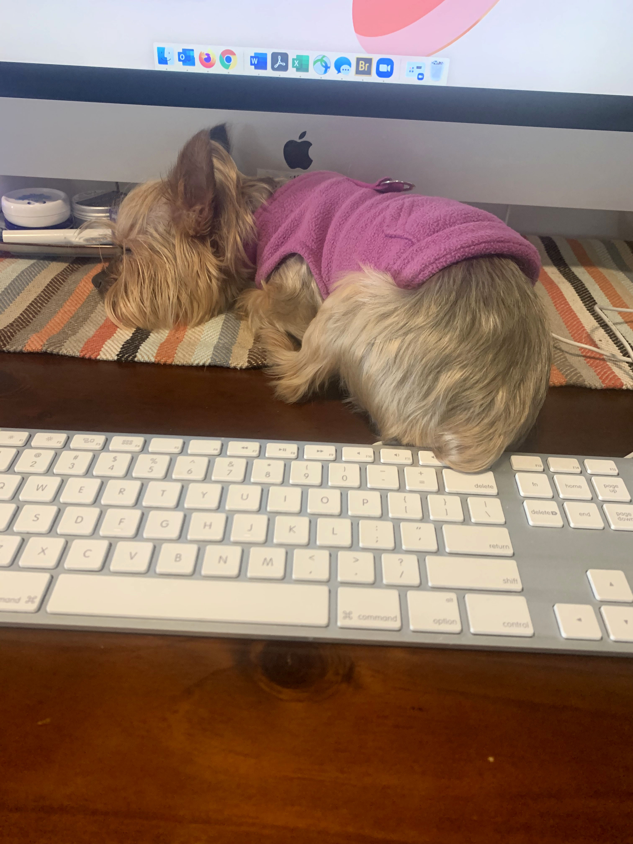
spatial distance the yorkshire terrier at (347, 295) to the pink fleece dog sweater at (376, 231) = 0.044 m
